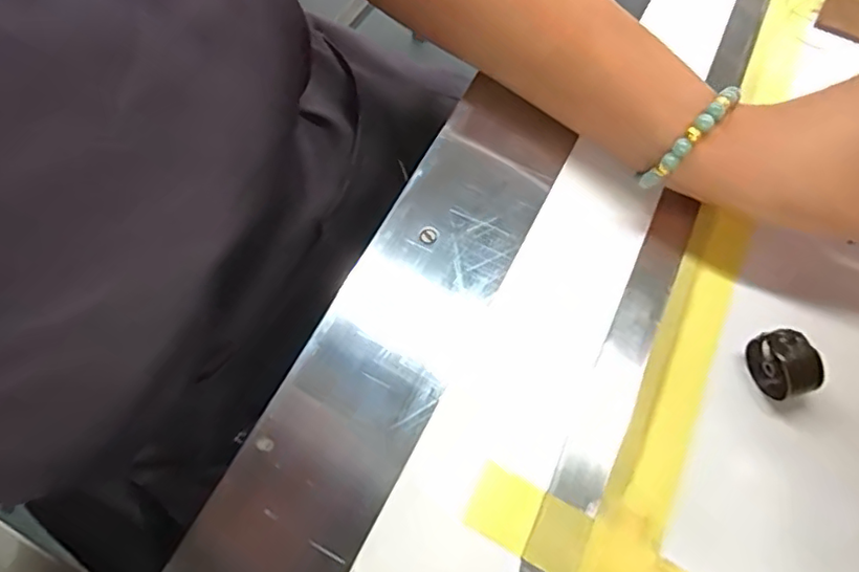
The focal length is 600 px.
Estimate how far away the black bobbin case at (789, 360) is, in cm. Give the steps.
Edges: (750, 375), (818, 352)
True span: about 2.9 cm
Apparent span = sqrt((818 - 750)^2 + (375 - 352)^2) = 72 px
Depth = focal length * true span / apparent span = 600 * 2.9 / 72 = 24.2 cm
